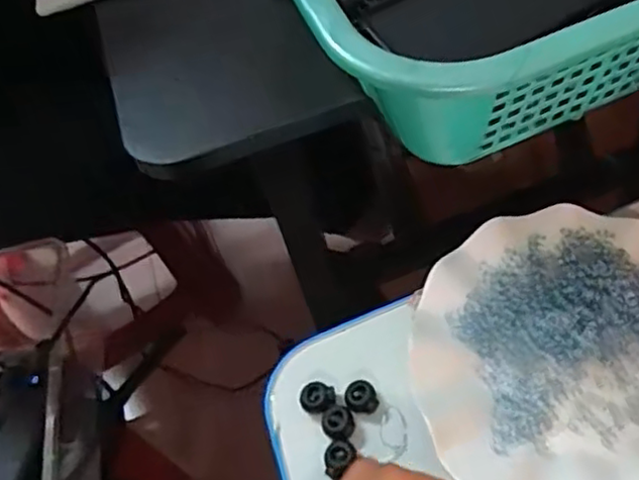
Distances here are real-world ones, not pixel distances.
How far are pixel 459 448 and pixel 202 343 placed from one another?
781 millimetres

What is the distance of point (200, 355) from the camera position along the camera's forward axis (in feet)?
3.551

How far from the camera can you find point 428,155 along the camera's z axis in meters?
0.341

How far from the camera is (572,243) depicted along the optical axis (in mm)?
399

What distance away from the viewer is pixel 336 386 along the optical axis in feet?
1.315

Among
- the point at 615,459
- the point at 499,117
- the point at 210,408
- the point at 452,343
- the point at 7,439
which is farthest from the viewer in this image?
the point at 210,408

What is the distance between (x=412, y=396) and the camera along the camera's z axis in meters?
0.379

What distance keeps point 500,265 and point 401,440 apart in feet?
0.390

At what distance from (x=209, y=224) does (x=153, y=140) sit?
0.775m

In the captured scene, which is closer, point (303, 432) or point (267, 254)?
point (303, 432)

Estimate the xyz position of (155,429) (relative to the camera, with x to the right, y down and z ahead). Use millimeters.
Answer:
(-252, 295, 1122)

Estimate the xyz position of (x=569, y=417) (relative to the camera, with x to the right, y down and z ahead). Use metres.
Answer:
(0.137, 0.097, 0.361)

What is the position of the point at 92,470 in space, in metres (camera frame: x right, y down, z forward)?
(-0.232, 0.236, 0.751)

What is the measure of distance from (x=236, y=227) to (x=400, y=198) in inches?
15.91

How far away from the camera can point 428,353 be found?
1.264 ft

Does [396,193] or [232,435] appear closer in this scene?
[396,193]

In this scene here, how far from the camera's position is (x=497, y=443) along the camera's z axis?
35.6 centimetres

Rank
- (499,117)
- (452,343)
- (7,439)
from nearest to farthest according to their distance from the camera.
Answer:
(499,117) < (452,343) < (7,439)

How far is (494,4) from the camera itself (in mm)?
400

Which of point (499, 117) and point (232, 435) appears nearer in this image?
point (499, 117)

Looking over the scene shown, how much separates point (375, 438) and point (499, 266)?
12.5cm

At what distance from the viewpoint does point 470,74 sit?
0.824 ft

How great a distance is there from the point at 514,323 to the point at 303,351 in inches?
5.10
